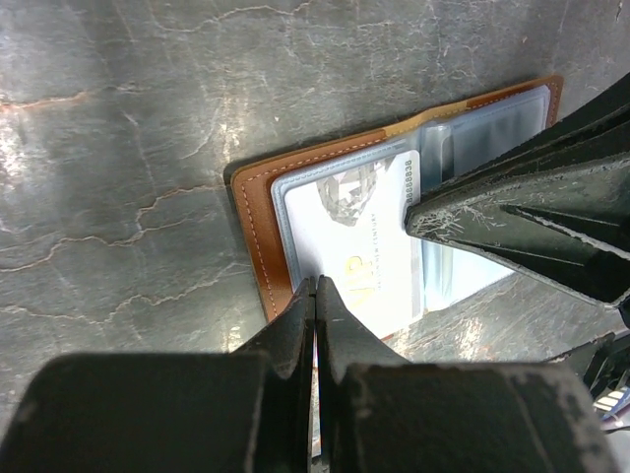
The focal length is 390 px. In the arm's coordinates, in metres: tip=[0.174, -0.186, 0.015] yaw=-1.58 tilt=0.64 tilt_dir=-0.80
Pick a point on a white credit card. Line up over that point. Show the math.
White credit card: pixel (357, 243)
Where the gripper would land: (304, 276)
Gap right in the picture ≈ 0.020 m
Gap up in the picture ≈ 0.013 m
Picture right, in the arm's axes = (cos(yaw), sin(yaw)) = (cos(-1.58), sin(-1.58)) = (-0.009, -1.000)
Picture up, in the arm's axes = (-sin(yaw), cos(yaw)) = (1.000, -0.009)
Move = gap right * picture right + gap up * picture up = 0.020 * (-0.009, -1.000) + 0.013 * (1.000, -0.009) = (0.013, -0.020) m
Target = tip + move = (0.174, -0.186) + (0.013, -0.020) = (0.187, -0.206) m
Length of the move = sqrt(0.013^2 + (-0.020)^2) = 0.024 m
Lined up before the move (within 0.02 m)? 0.024 >= 0.02, so no
